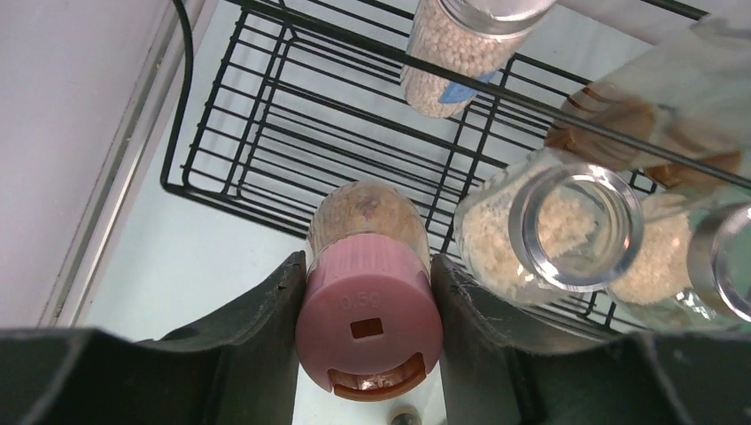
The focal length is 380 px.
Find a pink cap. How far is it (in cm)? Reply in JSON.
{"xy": [368, 336], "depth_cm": 11.4}
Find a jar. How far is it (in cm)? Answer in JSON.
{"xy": [548, 223], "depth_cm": 20.5}
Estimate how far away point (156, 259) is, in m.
0.434
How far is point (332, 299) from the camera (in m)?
0.111
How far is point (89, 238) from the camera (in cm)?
45.9
